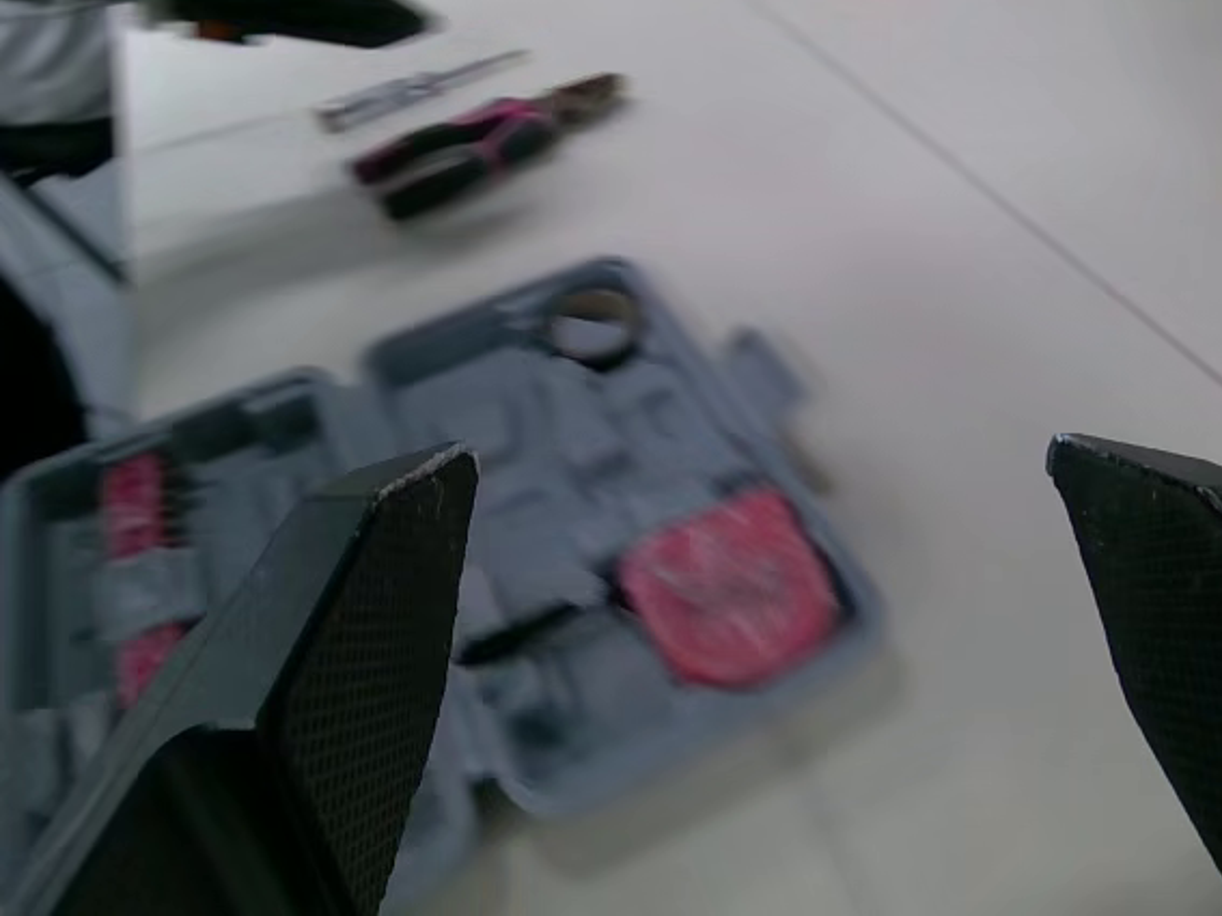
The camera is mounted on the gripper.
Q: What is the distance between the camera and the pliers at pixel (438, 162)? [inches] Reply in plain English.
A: The z-distance from the camera to the pliers at pixel (438, 162) is 17.0in.
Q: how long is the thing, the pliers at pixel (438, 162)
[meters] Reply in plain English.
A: The longest visible dimension of the pliers at pixel (438, 162) is 0.148m.
